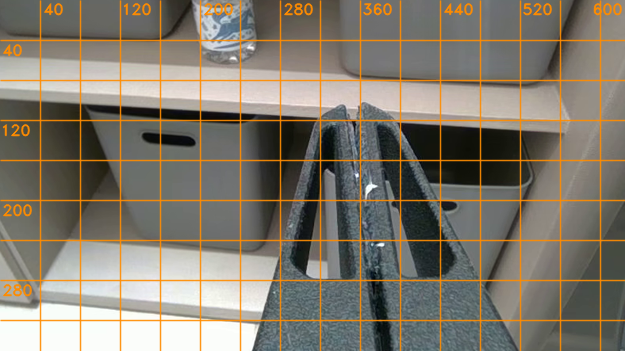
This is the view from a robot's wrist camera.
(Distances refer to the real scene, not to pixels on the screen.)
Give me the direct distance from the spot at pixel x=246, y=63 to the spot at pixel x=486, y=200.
Roughly 13.4 inches.
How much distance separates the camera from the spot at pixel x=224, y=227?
Roughly 33.8 inches.
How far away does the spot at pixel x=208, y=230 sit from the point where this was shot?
Roughly 34.3 inches.
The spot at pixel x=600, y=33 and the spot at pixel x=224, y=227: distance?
Roughly 24.4 inches.
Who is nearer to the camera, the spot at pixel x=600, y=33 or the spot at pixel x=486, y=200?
The spot at pixel x=600, y=33.
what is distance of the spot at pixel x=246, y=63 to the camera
Roughly 23.5 inches.
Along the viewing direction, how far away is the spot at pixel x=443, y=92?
Roughly 22.0 inches.
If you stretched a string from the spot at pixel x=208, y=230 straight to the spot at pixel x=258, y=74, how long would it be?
Roughly 14.8 inches.
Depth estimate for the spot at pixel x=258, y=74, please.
Roughly 22.9 inches.
